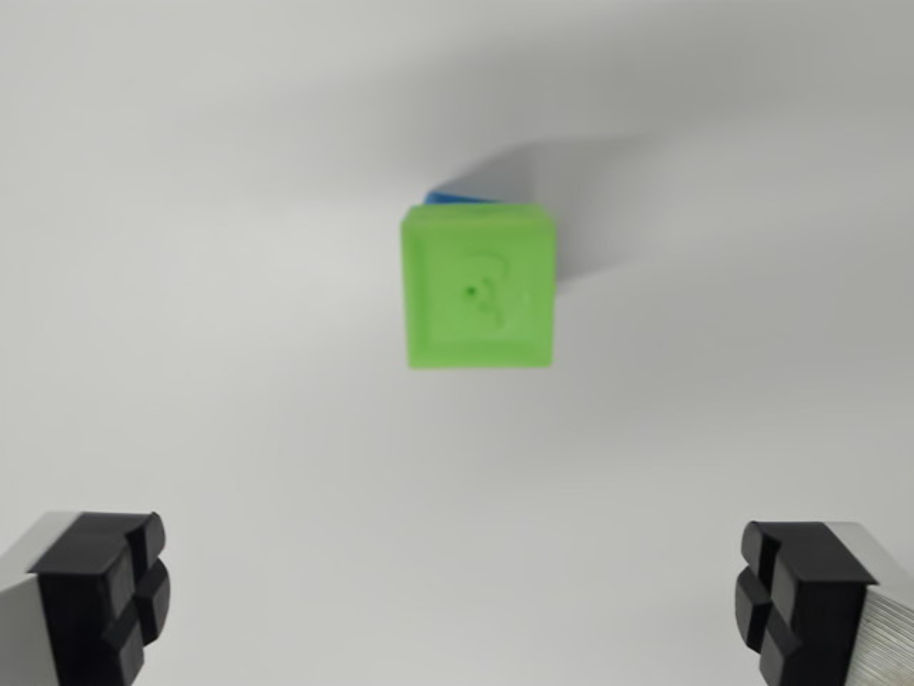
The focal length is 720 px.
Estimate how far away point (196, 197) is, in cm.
35.5
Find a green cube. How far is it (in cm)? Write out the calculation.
Position in the image: (477, 260)
Endpoints: (404, 285), (554, 285)
Size in pixels = 554 - 404 = 150 px
Real size: about 5.4 cm
Distance = focal length * real size / size in pixels = 720 * 5.4 / 150 = 25.9 cm
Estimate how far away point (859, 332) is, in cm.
36.7
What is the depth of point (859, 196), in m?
0.347
